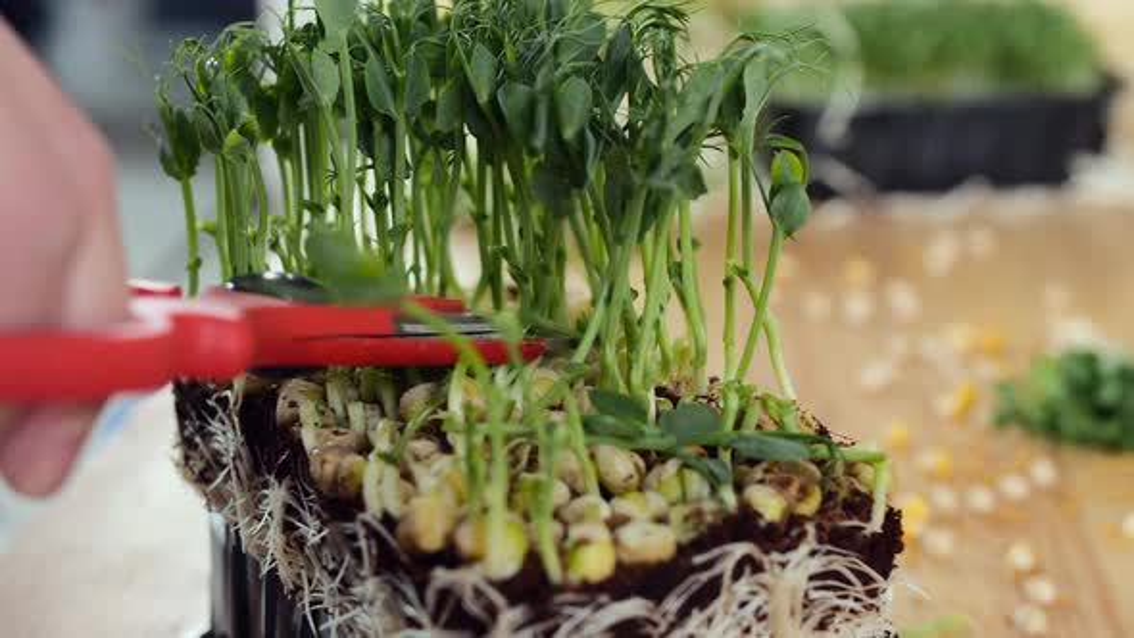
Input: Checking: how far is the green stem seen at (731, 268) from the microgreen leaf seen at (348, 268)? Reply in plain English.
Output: That's roughly 0.118 metres.
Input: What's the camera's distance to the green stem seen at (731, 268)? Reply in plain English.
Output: Its depth is about 0.439 metres.
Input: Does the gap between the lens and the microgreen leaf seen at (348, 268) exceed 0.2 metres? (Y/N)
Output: Y.
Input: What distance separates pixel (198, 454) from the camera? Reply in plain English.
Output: 0.481 metres or so.
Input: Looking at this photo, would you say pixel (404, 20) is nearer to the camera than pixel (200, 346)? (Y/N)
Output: N.
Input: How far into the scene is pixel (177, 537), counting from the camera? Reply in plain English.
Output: 0.599 metres, roughly.
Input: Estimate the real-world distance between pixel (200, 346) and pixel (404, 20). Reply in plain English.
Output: Close to 0.115 metres.
